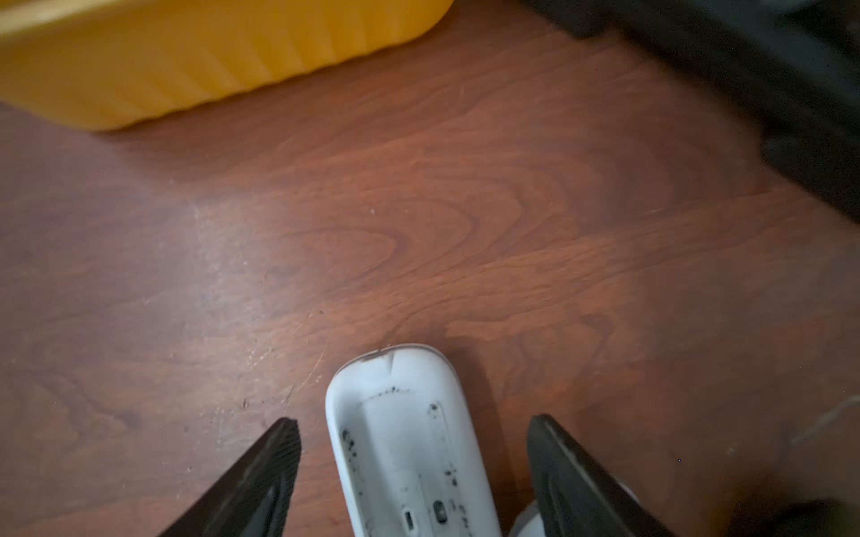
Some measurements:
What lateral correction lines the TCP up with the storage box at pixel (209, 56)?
8.6 centimetres to the left
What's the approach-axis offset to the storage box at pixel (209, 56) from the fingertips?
8.2 centimetres
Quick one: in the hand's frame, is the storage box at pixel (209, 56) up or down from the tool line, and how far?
10.4 centimetres up
